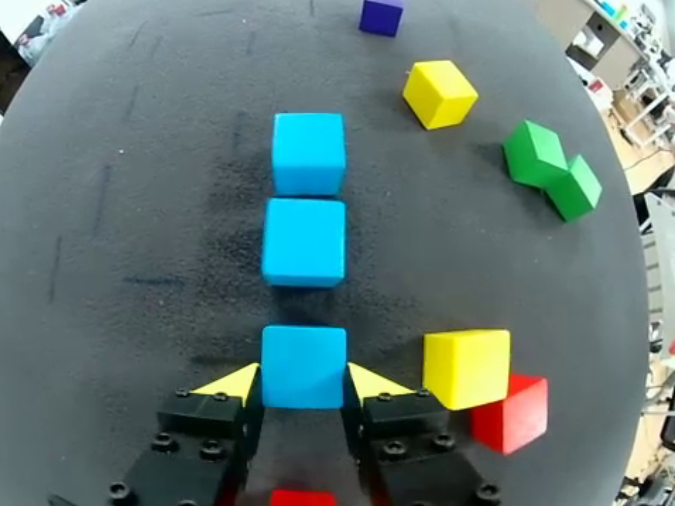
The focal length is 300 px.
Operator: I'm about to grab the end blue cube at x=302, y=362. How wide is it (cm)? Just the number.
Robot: 3.0
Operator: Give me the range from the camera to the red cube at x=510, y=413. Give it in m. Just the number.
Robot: 0.094
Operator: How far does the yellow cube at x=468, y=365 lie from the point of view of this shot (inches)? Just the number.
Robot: 3.9
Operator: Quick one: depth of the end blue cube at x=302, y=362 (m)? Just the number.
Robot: 0.101
